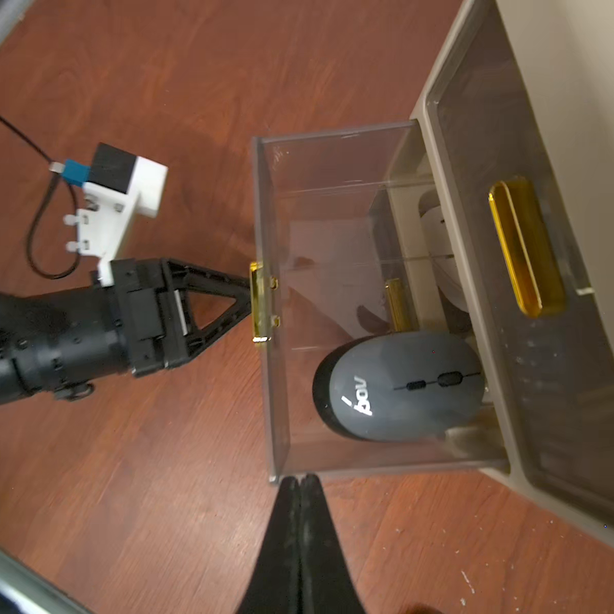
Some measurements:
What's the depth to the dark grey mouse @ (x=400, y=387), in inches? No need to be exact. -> The camera is 8 in from the dark grey mouse @ (x=400, y=387).
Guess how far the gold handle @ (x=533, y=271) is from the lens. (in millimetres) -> The camera is 129 mm from the gold handle @ (x=533, y=271).
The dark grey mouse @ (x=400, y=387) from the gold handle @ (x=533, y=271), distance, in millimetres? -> 99 mm
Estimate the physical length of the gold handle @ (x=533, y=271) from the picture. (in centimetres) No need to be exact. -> About 5 cm, I think.
